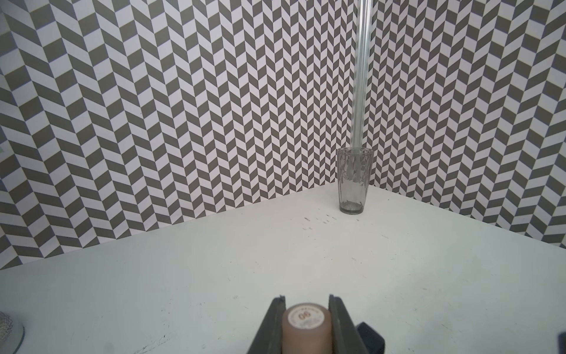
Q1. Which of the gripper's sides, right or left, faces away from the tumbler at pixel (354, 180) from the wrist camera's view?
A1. Left

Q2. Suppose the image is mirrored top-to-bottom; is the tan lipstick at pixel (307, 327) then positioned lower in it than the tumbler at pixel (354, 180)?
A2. No

